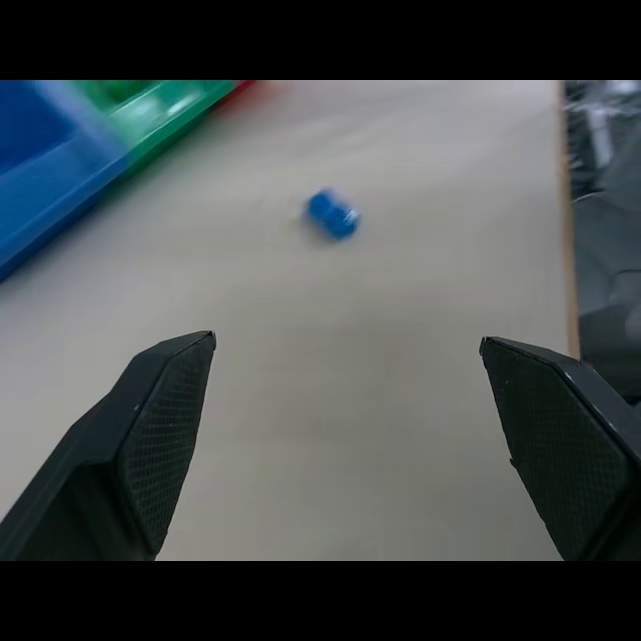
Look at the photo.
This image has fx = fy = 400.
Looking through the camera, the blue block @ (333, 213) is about 0.21 m away.
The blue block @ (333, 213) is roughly 0.02 m across.
